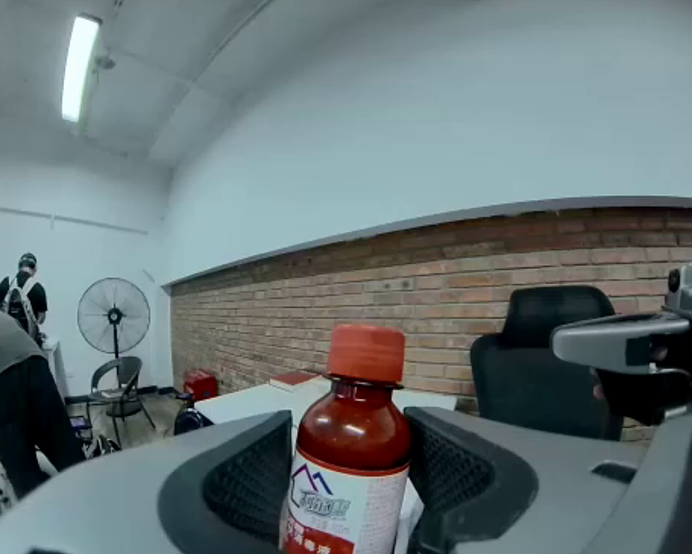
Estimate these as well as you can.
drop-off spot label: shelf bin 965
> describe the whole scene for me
a gripper holds a reddish-brown bottle up close in a room with pale upper walls and a strip of brick along one side. behind it there's a white table, a black office chair, and a big round fan on a stand. a couple of people are partly visible at the left, and a long light is on overhead.
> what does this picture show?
a close-up of a brown bottle with a red cap held between gripper fingers, with a room and a brick wall behind it.
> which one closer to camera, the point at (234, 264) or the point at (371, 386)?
the point at (371, 386)
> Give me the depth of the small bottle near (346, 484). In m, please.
~0.06 m
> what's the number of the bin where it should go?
bin 965
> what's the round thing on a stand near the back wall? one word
fan
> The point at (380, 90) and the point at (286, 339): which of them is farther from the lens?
the point at (286, 339)
